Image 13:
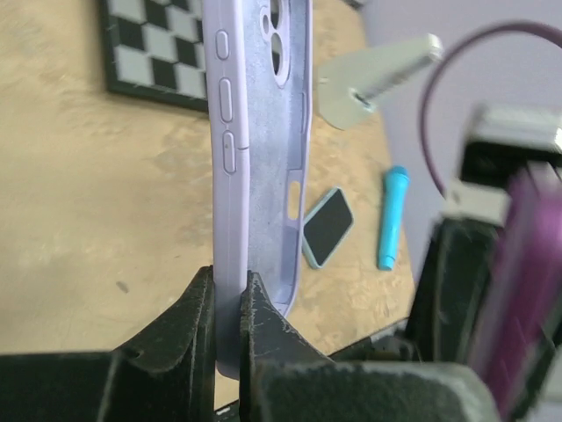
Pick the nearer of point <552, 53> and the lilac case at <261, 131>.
The lilac case at <261, 131>.

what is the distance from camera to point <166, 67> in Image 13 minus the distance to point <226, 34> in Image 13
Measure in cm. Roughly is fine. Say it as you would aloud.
Thirty centimetres.

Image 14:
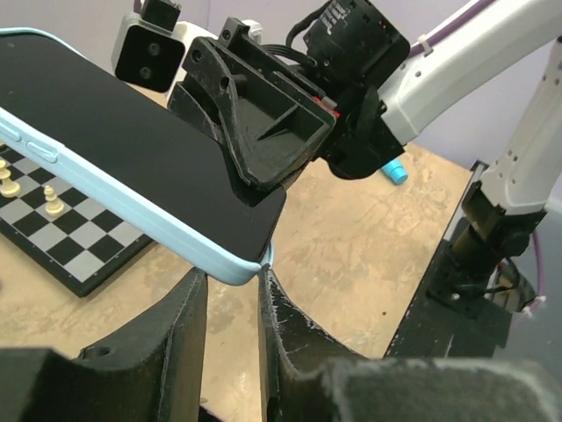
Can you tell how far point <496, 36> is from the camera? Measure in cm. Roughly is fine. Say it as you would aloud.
Thirty-one centimetres.

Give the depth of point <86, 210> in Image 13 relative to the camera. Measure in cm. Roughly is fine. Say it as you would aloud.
Thirty-two centimetres.

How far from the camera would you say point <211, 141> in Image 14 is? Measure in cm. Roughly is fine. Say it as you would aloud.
Nineteen centimetres.

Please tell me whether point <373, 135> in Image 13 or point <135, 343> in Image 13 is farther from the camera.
Point <373, 135> in Image 13.

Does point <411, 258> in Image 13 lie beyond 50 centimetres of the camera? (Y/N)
Y.

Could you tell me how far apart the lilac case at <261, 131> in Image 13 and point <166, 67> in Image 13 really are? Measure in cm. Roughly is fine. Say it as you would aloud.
Thirty centimetres.

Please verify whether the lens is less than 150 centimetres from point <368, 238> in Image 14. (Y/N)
Y.

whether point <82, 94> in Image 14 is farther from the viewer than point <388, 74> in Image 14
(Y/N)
N.

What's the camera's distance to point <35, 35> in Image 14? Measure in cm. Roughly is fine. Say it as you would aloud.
Seventeen centimetres.

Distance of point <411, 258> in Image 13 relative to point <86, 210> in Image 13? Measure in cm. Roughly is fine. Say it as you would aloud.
Seventy-two centimetres.

